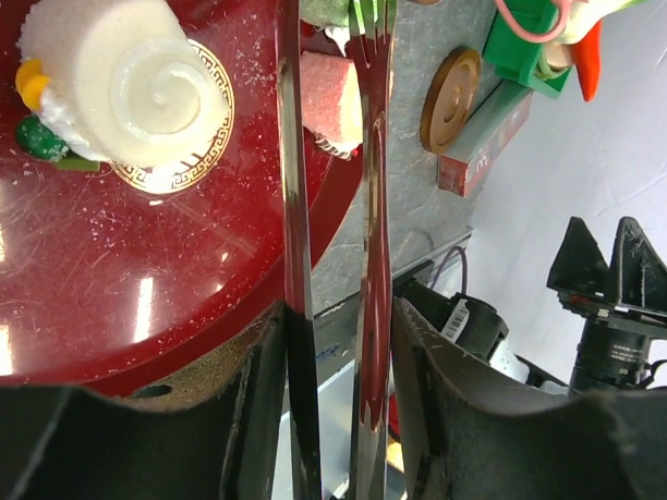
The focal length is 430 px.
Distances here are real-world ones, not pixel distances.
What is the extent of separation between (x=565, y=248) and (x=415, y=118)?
0.749ft

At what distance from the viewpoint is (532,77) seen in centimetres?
44.8

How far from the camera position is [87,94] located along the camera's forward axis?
129mm

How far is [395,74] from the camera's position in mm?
339

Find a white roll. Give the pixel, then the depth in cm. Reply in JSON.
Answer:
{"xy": [131, 78], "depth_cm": 13.6}

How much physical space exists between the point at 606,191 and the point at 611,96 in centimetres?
14.8

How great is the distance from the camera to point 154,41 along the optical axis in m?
0.14

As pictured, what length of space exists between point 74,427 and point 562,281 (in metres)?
0.52

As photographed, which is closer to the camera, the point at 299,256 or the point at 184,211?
the point at 299,256

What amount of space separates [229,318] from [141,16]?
0.653ft

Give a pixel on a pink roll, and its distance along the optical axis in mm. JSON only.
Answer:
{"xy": [329, 93], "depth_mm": 234}

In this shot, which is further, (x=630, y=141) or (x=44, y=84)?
(x=630, y=141)

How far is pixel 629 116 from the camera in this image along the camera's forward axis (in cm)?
64.3

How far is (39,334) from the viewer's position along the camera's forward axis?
0.618ft

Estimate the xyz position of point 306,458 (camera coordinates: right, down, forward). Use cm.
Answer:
(-0.8, 5.9, 12.1)

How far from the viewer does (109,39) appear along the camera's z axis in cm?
12.6

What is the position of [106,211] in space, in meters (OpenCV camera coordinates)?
(-0.100, -0.017, 0.188)

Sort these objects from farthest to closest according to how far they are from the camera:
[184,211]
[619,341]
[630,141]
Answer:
[630,141], [619,341], [184,211]

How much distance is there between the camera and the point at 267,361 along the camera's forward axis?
0.10 m

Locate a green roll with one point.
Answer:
[336,2]
